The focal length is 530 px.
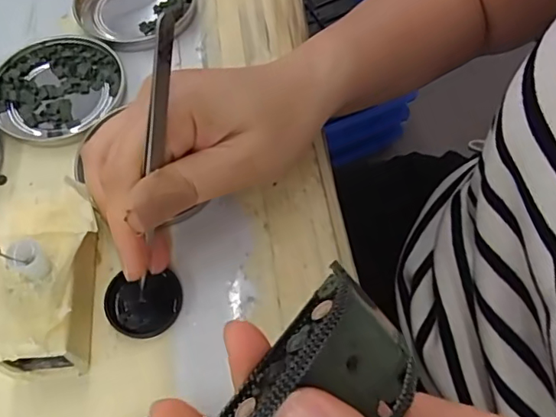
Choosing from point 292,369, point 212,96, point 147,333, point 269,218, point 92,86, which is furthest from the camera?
point 92,86

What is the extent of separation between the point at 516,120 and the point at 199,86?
15.1 centimetres

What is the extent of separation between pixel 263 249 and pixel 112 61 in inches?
6.20

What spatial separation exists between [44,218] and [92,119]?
87 mm

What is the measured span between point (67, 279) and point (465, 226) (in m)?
0.26

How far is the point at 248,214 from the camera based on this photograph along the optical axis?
28.0 centimetres

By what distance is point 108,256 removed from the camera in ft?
0.88

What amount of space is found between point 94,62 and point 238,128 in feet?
0.49

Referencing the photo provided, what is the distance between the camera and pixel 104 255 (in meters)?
0.27

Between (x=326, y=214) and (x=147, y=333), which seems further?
(x=326, y=214)

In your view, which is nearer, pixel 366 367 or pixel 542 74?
pixel 366 367

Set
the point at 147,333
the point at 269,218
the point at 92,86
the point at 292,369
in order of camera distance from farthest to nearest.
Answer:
1. the point at 92,86
2. the point at 269,218
3. the point at 147,333
4. the point at 292,369

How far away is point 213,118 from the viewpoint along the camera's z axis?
0.735ft

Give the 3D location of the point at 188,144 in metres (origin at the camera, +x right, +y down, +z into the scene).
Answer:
(-0.039, -0.028, 0.228)

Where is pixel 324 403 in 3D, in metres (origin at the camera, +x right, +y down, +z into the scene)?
(0.013, 0.056, 0.154)

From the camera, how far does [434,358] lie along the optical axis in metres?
0.35

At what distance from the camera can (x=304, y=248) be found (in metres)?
0.27

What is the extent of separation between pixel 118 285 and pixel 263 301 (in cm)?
7.1

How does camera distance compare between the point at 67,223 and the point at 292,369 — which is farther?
the point at 67,223

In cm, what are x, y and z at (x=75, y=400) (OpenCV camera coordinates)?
(-9.0, 8.6, 23.6)

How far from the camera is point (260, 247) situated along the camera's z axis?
0.27 meters

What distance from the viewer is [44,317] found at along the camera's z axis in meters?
0.22

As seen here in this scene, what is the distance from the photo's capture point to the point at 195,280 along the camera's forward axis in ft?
0.85
